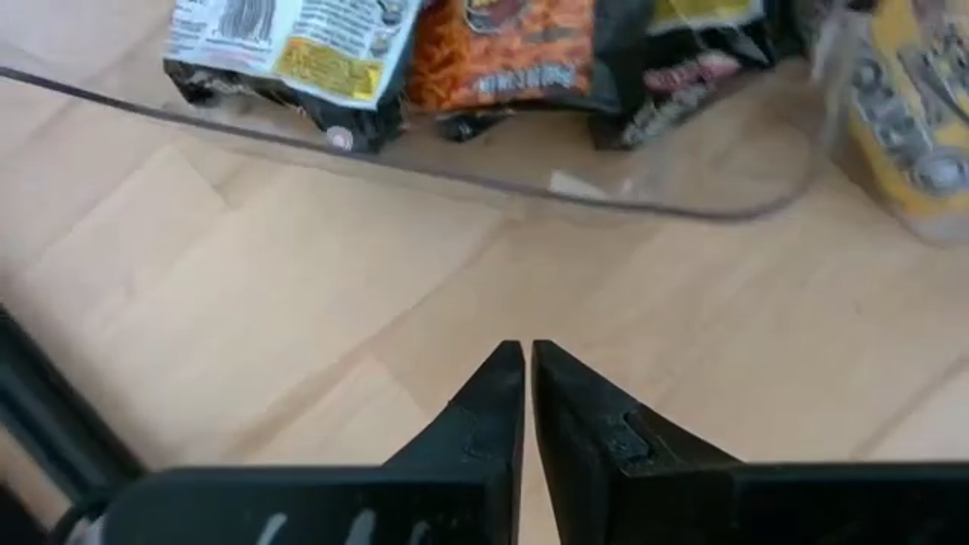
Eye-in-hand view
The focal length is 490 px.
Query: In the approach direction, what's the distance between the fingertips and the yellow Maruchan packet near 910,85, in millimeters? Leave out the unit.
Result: 113
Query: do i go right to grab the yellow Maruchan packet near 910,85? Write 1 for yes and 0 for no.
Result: 1
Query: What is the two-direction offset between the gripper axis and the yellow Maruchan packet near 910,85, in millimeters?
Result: 159 right, 61 up
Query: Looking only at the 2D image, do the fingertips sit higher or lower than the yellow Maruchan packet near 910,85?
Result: lower
